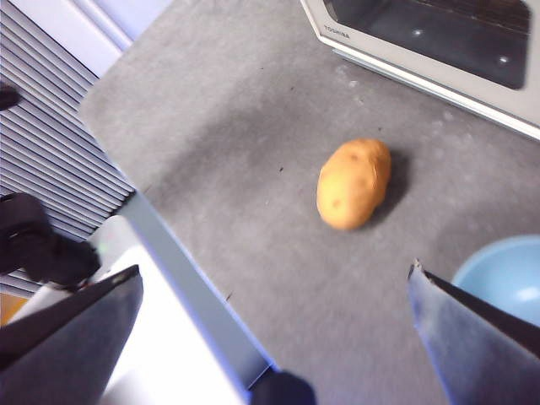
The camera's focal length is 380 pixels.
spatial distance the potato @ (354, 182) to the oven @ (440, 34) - 0.142m
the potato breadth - 0.066m
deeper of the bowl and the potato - the potato
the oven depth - 0.321m
